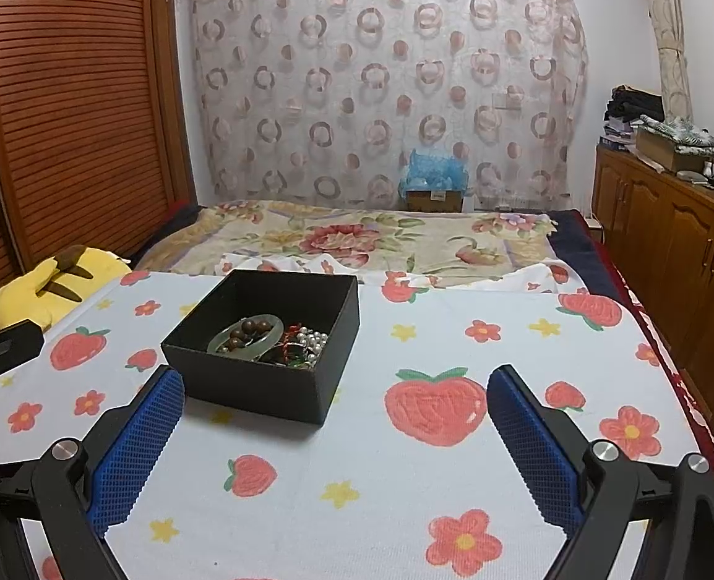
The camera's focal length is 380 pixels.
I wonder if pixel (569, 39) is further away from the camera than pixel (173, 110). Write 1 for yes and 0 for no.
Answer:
0
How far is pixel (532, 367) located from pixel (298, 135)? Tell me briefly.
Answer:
Between pixel (532, 367) and pixel (298, 135), the distance is 2.07 m.
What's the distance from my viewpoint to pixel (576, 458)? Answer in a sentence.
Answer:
The distance between the camera and pixel (576, 458) comes out to 0.07 m.
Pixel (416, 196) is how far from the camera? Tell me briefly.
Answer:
The image puts pixel (416, 196) at a depth of 1.93 m.
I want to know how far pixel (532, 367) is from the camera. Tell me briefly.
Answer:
Looking through the camera, pixel (532, 367) is about 0.30 m away.
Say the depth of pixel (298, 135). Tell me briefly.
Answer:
Pixel (298, 135) is at a depth of 2.07 m.
